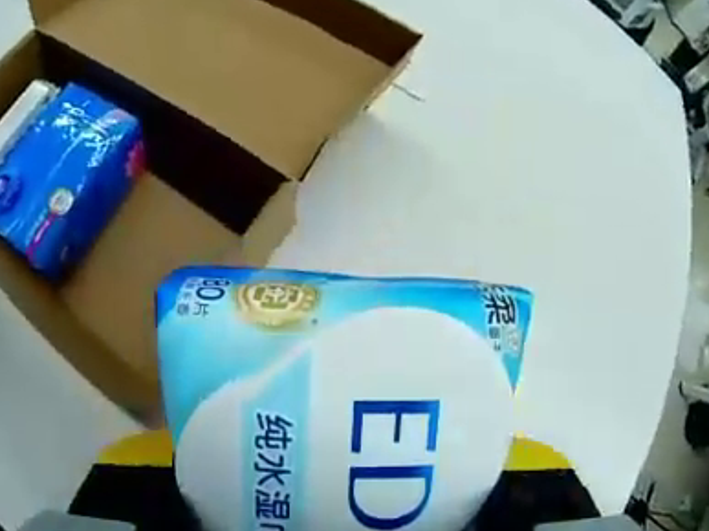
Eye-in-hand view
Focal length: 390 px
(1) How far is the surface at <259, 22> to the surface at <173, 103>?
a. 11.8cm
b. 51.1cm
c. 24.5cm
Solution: a.
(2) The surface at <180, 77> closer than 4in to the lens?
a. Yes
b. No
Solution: b.
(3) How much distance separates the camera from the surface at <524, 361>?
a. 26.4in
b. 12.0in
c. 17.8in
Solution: b.
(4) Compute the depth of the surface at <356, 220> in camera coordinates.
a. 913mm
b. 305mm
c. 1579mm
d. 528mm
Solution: b.
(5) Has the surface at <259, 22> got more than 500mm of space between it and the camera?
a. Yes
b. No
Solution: b.
